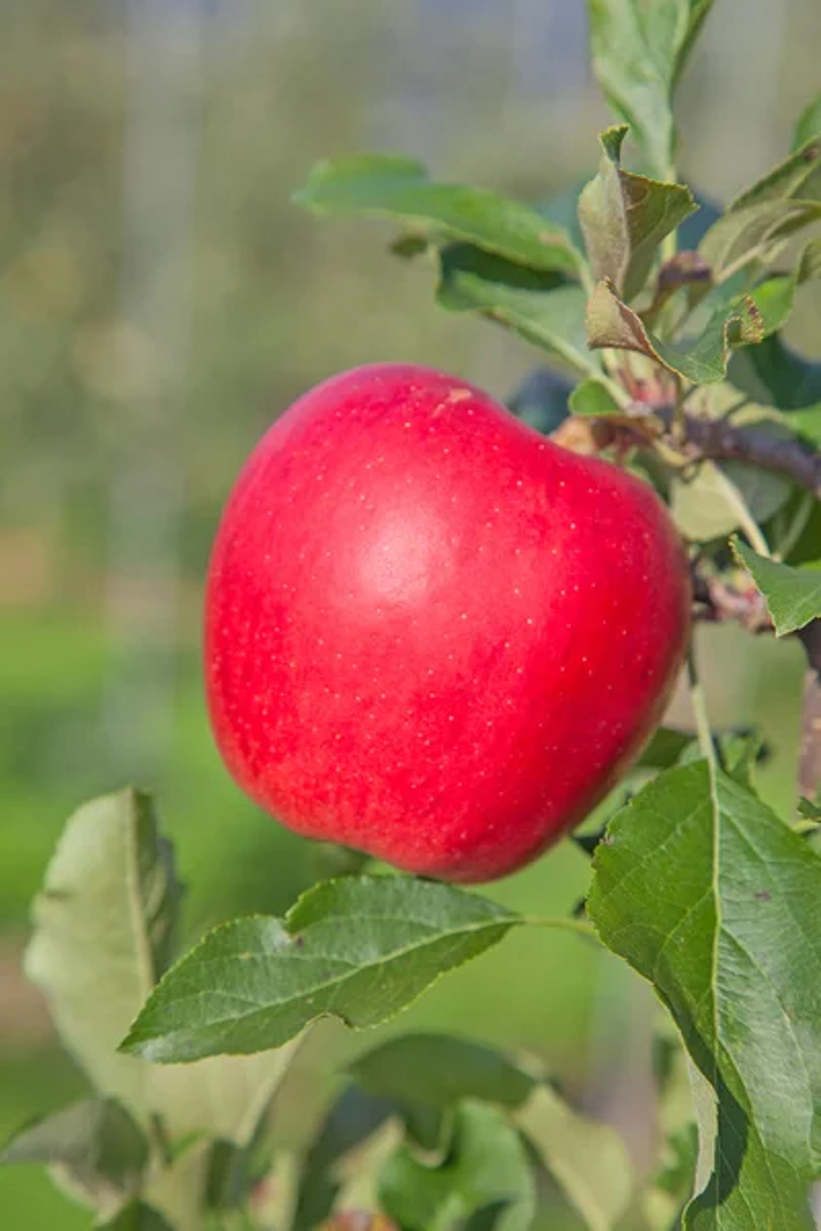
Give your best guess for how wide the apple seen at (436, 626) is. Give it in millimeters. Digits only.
79
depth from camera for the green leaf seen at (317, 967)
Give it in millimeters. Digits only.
381
